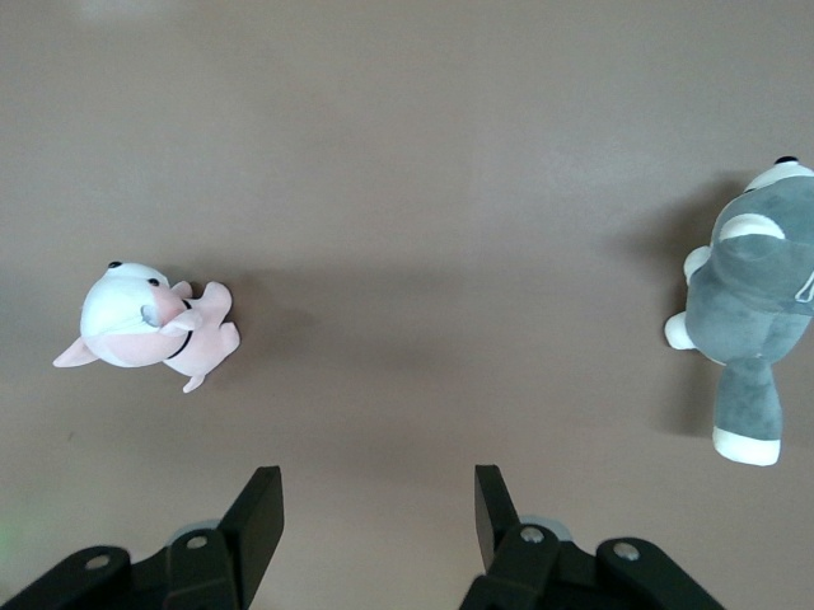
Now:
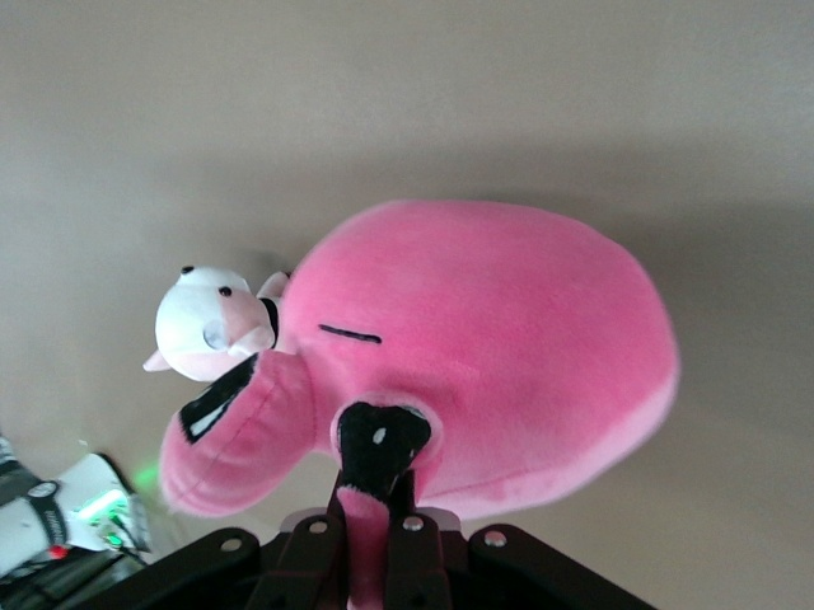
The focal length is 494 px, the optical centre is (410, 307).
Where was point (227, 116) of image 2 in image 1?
[133, 145]
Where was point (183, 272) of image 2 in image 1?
[112, 266]
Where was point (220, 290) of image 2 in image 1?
[149, 281]
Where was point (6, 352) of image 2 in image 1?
out of view
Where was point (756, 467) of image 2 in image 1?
[557, 376]
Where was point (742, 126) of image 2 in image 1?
[526, 161]
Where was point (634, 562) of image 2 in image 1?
hidden
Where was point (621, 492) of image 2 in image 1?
[479, 418]
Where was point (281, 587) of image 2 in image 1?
on the gripper
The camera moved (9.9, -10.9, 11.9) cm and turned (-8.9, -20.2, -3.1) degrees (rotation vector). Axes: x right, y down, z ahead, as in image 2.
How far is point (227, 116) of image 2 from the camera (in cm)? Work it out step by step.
Match in image 1: (133, 145)
Lens distortion: small
Without the rotation = (133, 145) rotated by (8.9, 20.2, 3.1) degrees = (331, 70)
Disparity in x = 331 − 227 = 104 px
Pixels from centre = 331 − 410 = -79 px
Depth = (focal length × move right − pixels from centre × move ahead) / disparity = (494 × 9.9 − (-79) × 11.9) / 104 = (4890.6 − (-940.1)) / 104 = 5830.7 / 104 = 56.1 cm
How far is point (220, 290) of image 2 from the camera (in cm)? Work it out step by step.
Match in image 1: (149, 281)
Lens distortion: small
Without the rotation = (149, 281) rotated by (8.9, 20.2, 3.1) degrees = (344, 201)
Disparity in x = 344 − 220 = 124 px
Pixels from centre = 344 − 410 = -66 px
Depth = (focal length × move right − pixels from centre × move ahead) / disparity = (494 × 9.9 − (-66) × 11.9) / 124 = (4890.6 − (-785.4)) / 124 = 5676 / 124 = 45.8 cm
